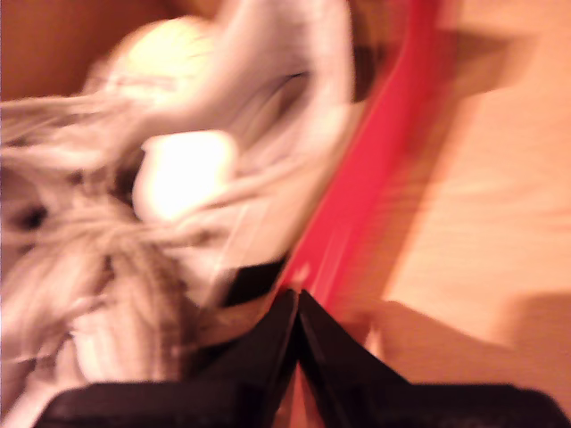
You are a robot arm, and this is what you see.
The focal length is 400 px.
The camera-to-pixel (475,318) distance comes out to 18.2 cm.
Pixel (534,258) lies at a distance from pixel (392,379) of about 14.0 cm.
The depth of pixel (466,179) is 21.1 cm.
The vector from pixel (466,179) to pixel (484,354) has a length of 8.6 cm.
